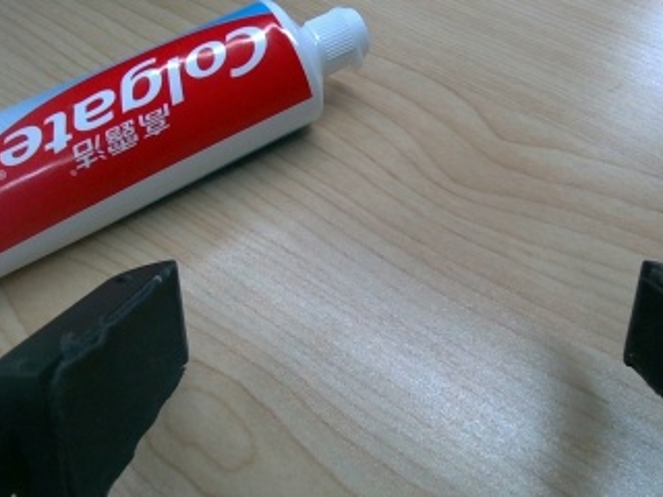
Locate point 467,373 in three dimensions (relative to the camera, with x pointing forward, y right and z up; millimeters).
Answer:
(108, 33, -31)

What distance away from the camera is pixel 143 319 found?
7.7 centimetres

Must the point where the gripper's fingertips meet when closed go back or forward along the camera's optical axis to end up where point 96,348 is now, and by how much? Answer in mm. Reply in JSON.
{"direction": "back", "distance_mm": 47}

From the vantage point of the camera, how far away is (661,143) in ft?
0.456

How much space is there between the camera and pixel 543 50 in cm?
16.6

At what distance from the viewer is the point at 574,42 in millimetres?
168

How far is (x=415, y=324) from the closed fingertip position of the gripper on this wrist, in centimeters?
1.4

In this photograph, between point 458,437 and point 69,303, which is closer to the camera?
point 458,437

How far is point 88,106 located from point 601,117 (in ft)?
0.513

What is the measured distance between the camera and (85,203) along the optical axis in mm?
120

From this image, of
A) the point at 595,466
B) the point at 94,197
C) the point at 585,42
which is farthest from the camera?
the point at 585,42

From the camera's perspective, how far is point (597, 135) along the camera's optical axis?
14.3 centimetres

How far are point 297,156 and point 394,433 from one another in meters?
0.090

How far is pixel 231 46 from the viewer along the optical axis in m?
0.121

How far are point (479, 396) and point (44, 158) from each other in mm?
120

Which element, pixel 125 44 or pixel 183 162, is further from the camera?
pixel 125 44

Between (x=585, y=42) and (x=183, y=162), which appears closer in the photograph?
(x=183, y=162)

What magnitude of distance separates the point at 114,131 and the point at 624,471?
144mm

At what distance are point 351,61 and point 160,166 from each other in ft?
0.217

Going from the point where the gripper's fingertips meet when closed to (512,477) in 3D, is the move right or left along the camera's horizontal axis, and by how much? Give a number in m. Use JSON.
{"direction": "right", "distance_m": 0.023}

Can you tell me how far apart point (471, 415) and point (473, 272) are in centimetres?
3.8

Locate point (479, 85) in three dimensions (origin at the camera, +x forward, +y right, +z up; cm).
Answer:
(15.9, 5.4, 5.9)

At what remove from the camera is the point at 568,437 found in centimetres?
9.8

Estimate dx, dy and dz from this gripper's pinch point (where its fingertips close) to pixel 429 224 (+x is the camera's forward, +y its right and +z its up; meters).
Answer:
(0.019, 0.012, 0.013)

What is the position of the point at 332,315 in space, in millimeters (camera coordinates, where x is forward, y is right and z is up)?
(119, 1, -18)

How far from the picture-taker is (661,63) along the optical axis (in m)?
0.158

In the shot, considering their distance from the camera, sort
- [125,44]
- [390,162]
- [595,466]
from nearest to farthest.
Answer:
1. [595,466]
2. [390,162]
3. [125,44]
